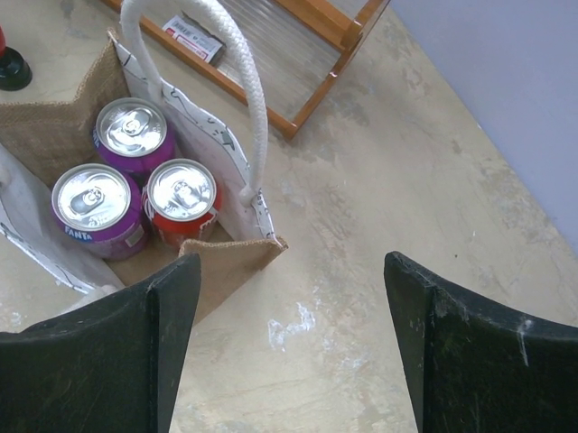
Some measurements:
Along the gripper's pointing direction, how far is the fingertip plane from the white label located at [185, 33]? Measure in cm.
37.2 cm
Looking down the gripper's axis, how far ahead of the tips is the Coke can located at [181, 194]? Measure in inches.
4.5 in
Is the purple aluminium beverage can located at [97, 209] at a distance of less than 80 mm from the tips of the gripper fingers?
no
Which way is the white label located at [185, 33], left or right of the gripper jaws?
left
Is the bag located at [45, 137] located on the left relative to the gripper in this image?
yes
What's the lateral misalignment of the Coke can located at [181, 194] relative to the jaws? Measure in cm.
left: 9.0 cm
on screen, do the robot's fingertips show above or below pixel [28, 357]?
above
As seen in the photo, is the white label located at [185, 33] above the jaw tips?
yes
